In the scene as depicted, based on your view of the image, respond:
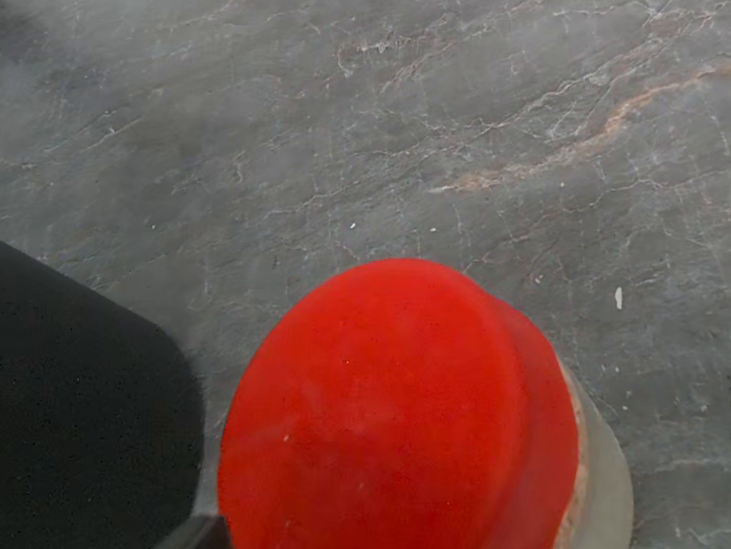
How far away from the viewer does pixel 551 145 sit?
0.914 feet

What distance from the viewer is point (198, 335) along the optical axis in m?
0.341

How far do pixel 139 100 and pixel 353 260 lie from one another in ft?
0.789

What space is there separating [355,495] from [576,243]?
6.81 inches

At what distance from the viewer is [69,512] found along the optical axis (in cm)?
27.8

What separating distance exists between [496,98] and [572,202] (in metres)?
0.079

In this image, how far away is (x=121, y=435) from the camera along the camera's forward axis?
300 millimetres

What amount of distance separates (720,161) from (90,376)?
284 millimetres

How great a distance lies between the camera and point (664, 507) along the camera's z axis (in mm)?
197

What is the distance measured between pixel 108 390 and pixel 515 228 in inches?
7.38

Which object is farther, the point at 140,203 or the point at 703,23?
the point at 140,203

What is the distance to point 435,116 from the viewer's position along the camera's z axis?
12.73 inches

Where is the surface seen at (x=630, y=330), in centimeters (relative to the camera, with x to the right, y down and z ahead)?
(10.6, 2.1, 22.5)

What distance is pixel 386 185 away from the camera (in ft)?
1.051

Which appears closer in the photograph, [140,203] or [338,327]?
[338,327]

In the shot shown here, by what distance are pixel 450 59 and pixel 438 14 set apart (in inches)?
1.57

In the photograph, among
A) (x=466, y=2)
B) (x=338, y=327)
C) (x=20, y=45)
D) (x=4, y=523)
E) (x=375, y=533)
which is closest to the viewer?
(x=375, y=533)

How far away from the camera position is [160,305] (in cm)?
36.4

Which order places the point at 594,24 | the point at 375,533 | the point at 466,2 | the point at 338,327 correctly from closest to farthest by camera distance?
the point at 375,533 → the point at 338,327 → the point at 594,24 → the point at 466,2

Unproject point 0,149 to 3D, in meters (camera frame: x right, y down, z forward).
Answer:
(-0.258, -0.092, 0.521)

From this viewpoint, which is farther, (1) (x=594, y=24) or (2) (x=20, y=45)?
(2) (x=20, y=45)

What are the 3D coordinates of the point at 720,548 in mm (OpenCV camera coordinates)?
(116, 84, 183)

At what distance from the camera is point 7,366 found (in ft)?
0.891
